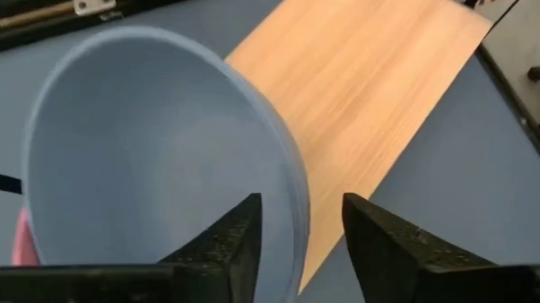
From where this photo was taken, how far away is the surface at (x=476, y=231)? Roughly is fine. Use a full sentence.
The estimated depth of the surface at (x=476, y=231) from the camera is 265 mm.

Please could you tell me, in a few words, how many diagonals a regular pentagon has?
Five diagonals

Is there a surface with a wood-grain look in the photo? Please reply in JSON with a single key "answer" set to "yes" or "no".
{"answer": "yes"}

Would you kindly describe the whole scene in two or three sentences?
A pale blue-grey bowl is seen close up from above, near two dark gripper fingers at the bottom of the view. Beside it, a light wooden-looking board lies diagonally on a blue-grey surface. A bit of something pink shows at the left edge, and there are dark edges in the upper corners.

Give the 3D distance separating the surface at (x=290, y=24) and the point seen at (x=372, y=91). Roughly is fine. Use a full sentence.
distance from the surface at (x=290, y=24) to the point seen at (x=372, y=91) is roughly 117 mm

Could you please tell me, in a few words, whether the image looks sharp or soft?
Rather soft and slightly blurry

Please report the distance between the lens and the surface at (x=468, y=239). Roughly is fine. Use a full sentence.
Relative to the camera, the surface at (x=468, y=239) sits at a depth of 263 mm.

